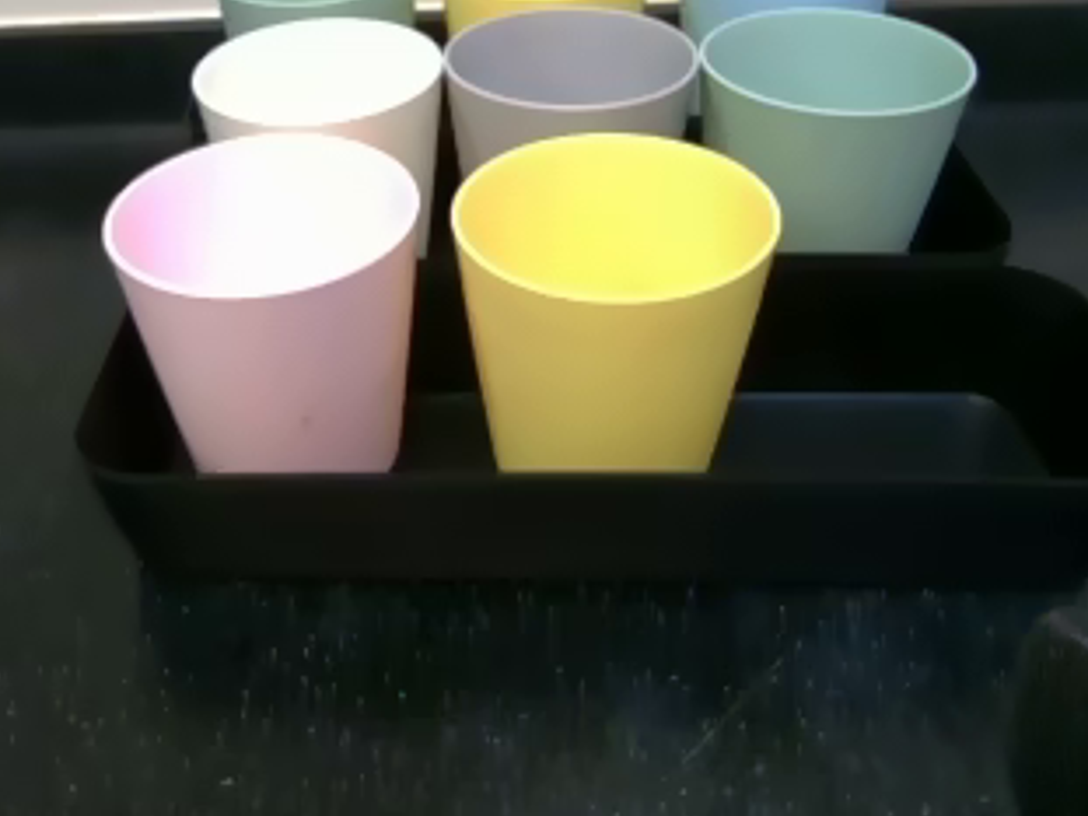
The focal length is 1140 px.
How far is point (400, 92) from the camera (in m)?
0.347
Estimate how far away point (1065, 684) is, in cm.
8.9
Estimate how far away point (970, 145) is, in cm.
45.2
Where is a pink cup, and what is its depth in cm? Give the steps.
Position in the image: (260, 236)
Edges: (260, 138), (260, 471)
Apparent size = 471 - 138 = 333 px
Real size ~ 8.1 cm
Distance = focal length * real size / apparent size = 1140 * 8.1 / 333 = 27.7 cm
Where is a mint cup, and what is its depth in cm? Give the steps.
Position in the image: (827, 138)
Edges: (708, 131), (953, 131)
Apparent size = 953 - 708 = 245 px
Real size ~ 6.3 cm
Distance = focal length * real size / apparent size = 1140 * 6.3 / 245 = 29.3 cm
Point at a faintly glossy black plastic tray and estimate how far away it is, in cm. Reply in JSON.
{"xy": [949, 439], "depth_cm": 31.5}
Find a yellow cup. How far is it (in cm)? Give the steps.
Position in the image: (617, 225)
Edges: (615, 134), (615, 467)
Apparent size = 467 - 134 = 333 px
Real size ~ 8.2 cm
Distance = focal length * real size / apparent size = 1140 * 8.2 / 333 = 28.1 cm
